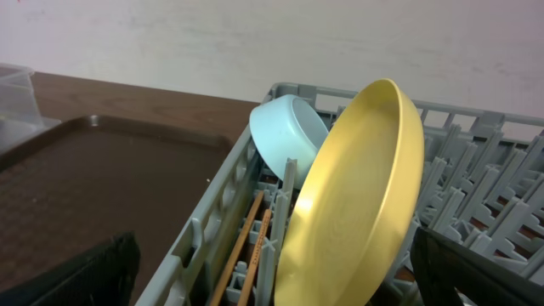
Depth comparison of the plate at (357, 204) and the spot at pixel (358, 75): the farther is the spot at pixel (358, 75).
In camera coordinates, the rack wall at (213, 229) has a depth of 23.5 cm.
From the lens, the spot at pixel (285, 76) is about 58.9 cm away.
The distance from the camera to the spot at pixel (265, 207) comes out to 34.5 cm.
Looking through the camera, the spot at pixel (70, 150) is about 42.5 cm away.
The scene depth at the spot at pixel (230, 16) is 54.6 cm.
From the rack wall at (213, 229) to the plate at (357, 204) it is 12.1 cm.
